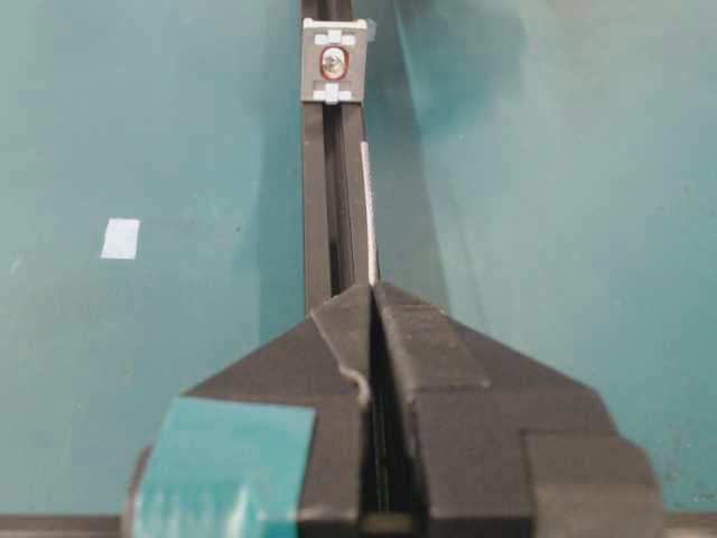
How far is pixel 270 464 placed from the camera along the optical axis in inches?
2.75

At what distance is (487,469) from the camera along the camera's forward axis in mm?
71

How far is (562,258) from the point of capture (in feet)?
0.818

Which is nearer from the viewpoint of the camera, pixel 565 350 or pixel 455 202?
pixel 565 350

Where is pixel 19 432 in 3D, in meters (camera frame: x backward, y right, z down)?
(-0.193, -0.089, 0.040)

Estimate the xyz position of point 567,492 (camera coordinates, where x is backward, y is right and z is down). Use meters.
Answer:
(-0.068, 0.020, 0.020)

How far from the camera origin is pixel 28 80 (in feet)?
0.928

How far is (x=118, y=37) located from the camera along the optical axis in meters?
0.305

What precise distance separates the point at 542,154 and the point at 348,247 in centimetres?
12.1

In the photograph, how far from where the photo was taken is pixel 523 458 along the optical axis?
7.2 centimetres

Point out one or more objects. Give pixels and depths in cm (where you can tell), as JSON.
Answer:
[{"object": "wire", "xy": [370, 214]}, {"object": "rail", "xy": [326, 202], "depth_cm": 20.7}, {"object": "block", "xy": [334, 62], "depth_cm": 22.3}]

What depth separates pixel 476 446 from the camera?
2.91 inches

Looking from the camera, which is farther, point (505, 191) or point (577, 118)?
point (577, 118)

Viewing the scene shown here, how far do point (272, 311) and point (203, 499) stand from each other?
0.519ft

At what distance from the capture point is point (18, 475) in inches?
7.30

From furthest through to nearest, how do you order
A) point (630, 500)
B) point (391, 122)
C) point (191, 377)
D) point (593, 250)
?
point (391, 122) → point (593, 250) → point (191, 377) → point (630, 500)

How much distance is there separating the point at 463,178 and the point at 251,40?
0.114m

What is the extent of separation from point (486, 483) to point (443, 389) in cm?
1.7
